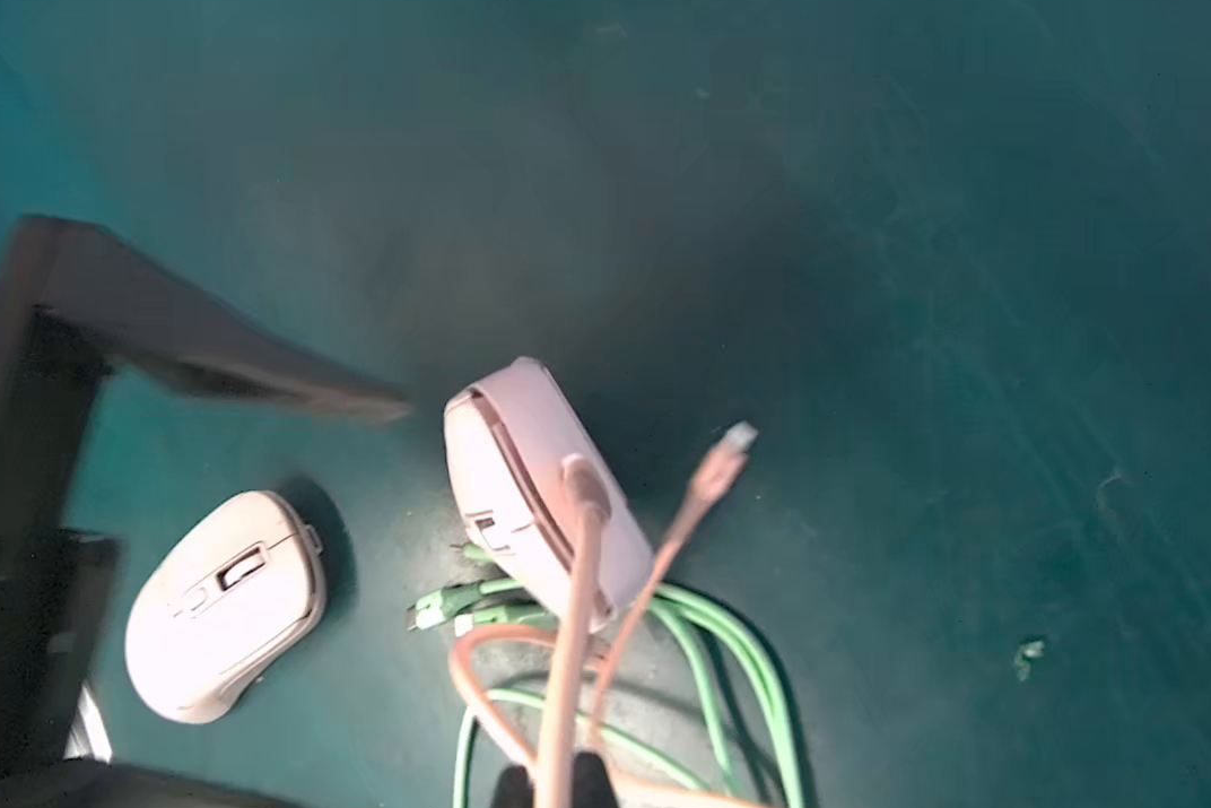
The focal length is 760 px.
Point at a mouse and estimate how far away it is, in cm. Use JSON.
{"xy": [231, 598], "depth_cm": 29.4}
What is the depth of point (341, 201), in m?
0.326
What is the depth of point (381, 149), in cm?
31.9
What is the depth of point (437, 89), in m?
0.307
